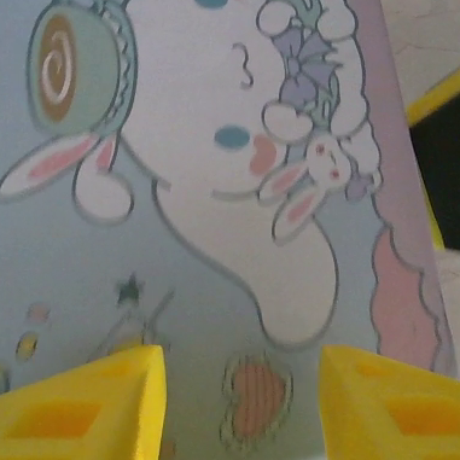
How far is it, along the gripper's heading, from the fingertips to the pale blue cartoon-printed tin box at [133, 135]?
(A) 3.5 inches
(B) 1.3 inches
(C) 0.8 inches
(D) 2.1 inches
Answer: B
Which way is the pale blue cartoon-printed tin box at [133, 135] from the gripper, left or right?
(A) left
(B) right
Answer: A
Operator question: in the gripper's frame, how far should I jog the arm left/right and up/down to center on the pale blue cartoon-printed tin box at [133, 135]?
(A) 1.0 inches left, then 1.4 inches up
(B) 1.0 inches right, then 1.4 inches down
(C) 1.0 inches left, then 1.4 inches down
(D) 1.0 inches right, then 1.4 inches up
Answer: A
